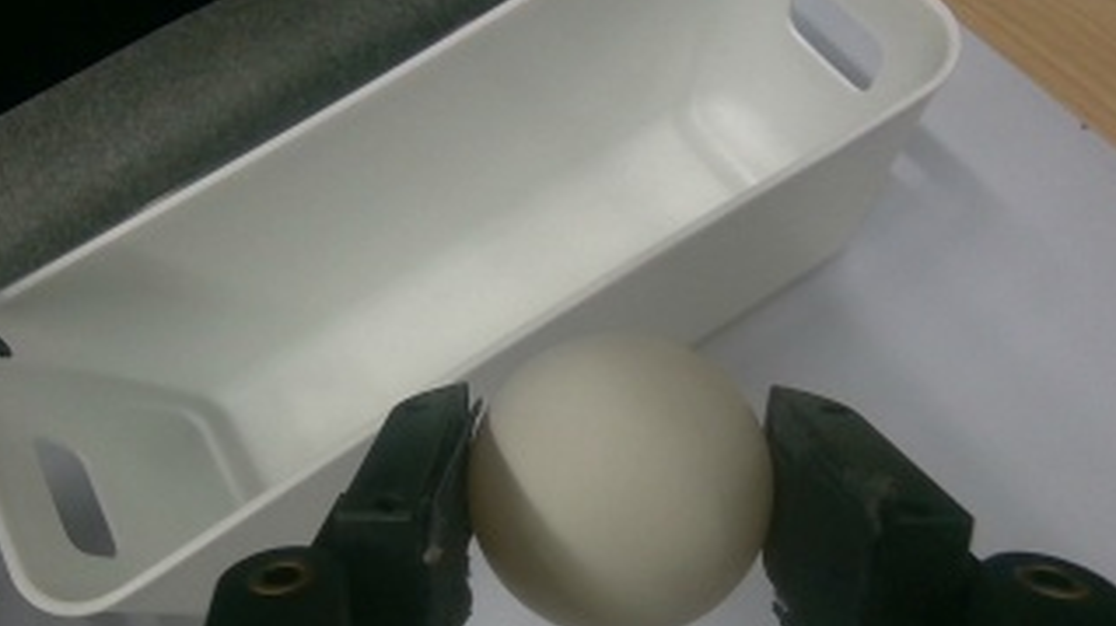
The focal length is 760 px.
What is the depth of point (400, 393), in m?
0.29
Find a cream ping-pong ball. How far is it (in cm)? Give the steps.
Position in the image: (620, 473)
Edge pixels: (470, 487), (771, 487)
Span in pixels = 771 - 470 = 301 px
True span ~ 3.7 cm
Distance from the camera = focal length * true span / span in pixels = 760 * 3.7 / 301 = 9.3 cm
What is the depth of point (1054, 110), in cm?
29.4
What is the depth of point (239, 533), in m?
0.18
